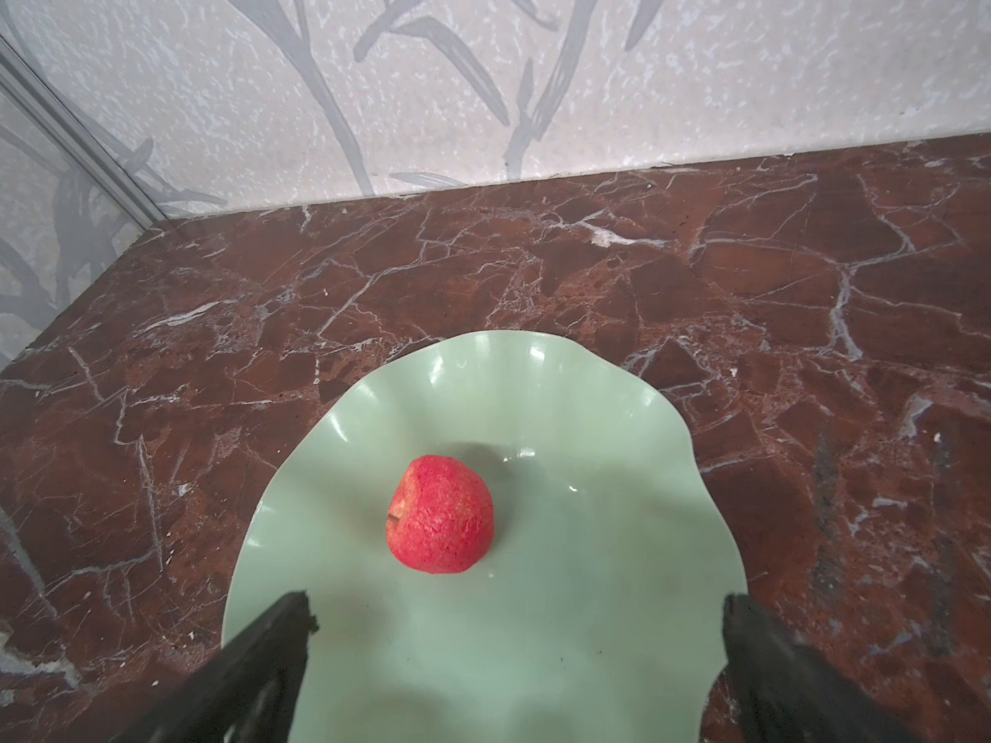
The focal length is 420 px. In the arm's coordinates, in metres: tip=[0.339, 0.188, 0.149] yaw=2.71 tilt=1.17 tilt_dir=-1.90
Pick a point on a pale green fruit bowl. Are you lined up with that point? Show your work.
Pale green fruit bowl: at (574, 618)
Spot straight below the gripper: (574, 679)
Gap right in the image ~ 0.003 m
Gap up in the image ~ 0.023 m
Image right, in the arm's axes = (cos(yaw), sin(yaw)) = (cos(2.71), sin(2.71)) = (-0.908, 0.418)
Image up, in the arm's axes = (-sin(yaw), cos(yaw)) = (-0.418, -0.908)
Move = gap right * image right + gap up * image up = 0.003 * (-0.908, 0.418) + 0.023 * (-0.418, -0.908) = (-0.012, -0.020) m
Target = tip + move = (0.339, 0.188) + (-0.012, -0.020) = (0.327, 0.168) m
Distance to move = sqrt((-0.012)**2 + (-0.020)**2) = 0.023 m
Lined up (within 0.02 m)? 0.023 >= 0.02, so no
